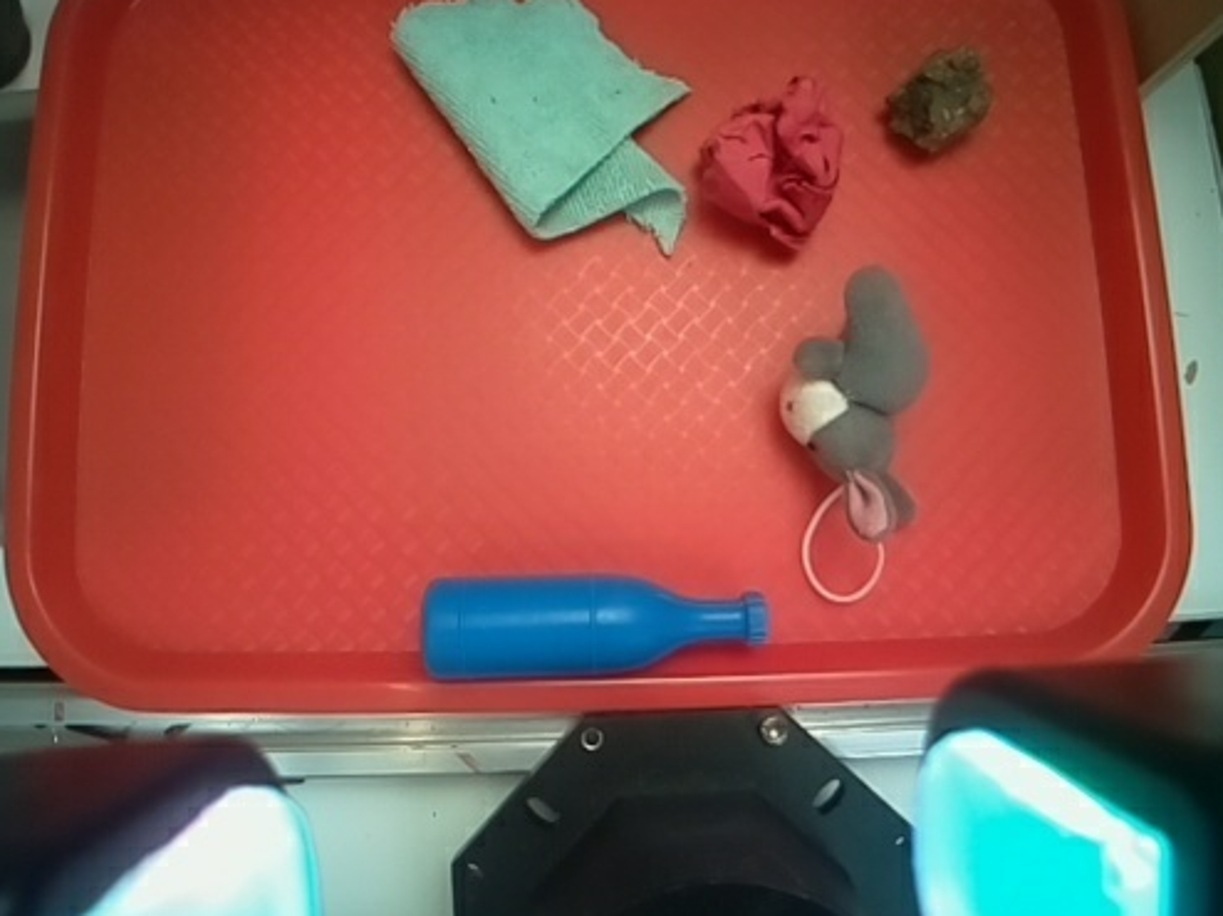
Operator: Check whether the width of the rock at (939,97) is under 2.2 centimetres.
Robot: no
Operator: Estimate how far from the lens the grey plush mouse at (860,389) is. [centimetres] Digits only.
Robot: 25.9
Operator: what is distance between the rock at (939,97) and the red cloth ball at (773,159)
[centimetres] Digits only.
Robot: 7.4
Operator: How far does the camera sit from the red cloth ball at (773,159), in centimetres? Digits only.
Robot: 26.8
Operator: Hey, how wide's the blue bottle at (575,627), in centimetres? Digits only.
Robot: 3.0
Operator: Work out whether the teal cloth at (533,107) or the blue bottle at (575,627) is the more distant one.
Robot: teal cloth
